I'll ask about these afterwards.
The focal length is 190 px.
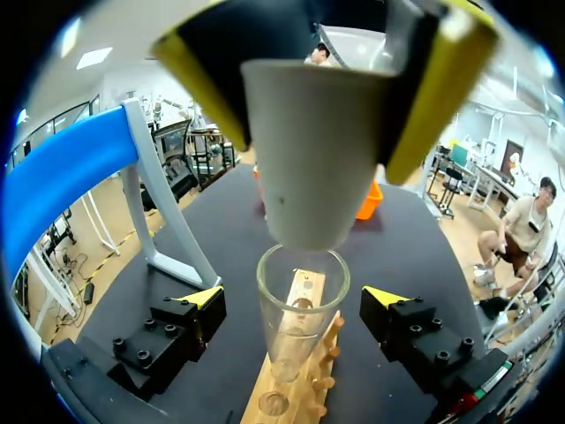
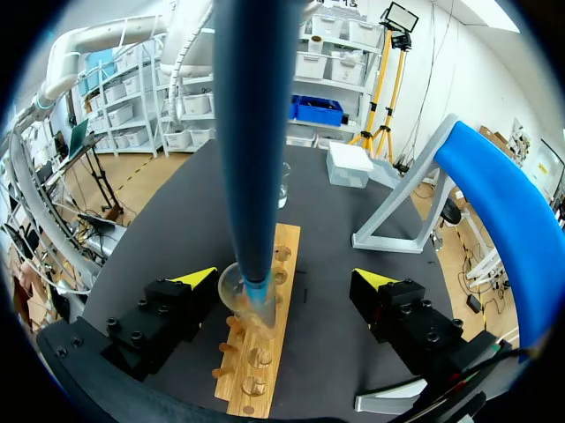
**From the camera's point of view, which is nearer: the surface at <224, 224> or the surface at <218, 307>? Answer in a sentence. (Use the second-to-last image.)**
I'd say the surface at <218, 307>.

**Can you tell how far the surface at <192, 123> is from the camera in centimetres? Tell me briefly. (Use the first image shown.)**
218.2 centimetres.

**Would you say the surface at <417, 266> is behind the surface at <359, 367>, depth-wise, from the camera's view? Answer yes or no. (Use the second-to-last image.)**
Yes

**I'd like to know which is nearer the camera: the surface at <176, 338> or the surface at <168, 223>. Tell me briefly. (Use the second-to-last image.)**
Closer: the surface at <176, 338>

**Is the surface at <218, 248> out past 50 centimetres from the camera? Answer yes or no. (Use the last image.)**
No

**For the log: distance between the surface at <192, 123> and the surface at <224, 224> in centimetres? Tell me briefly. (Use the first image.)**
About 263.6 centimetres, straight-line.

